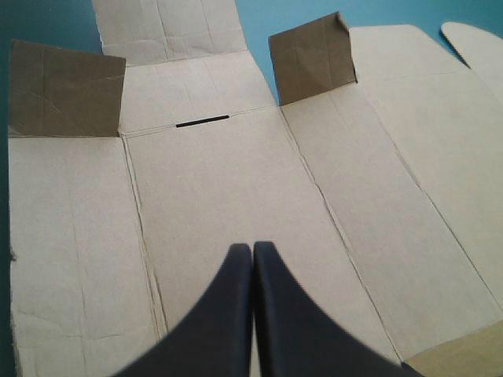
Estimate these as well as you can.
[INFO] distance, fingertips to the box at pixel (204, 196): 260 mm
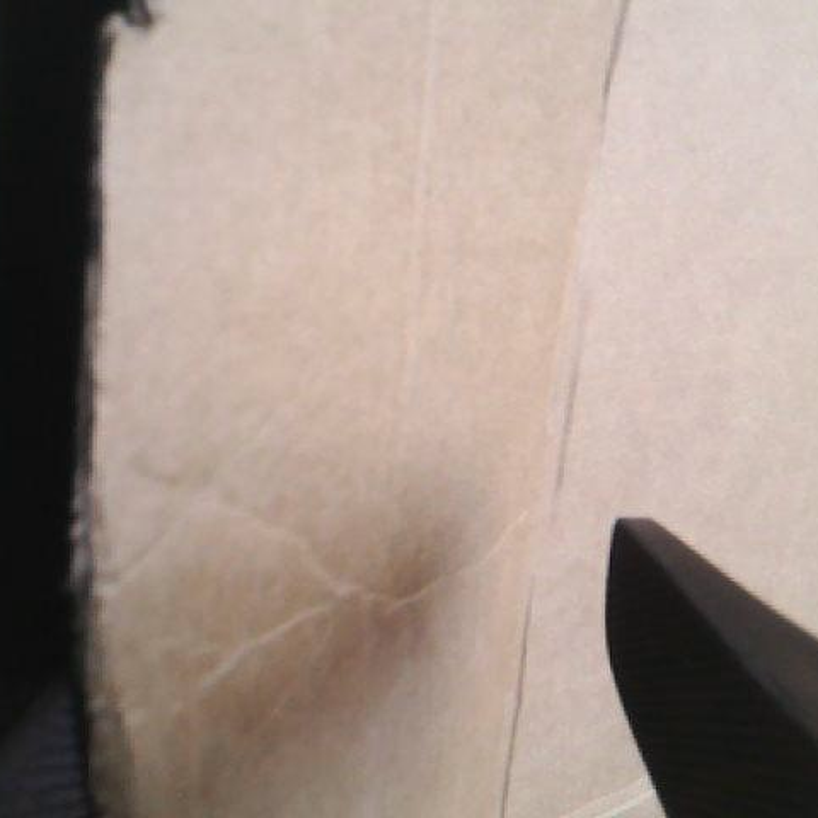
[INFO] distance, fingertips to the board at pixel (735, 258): 108 mm
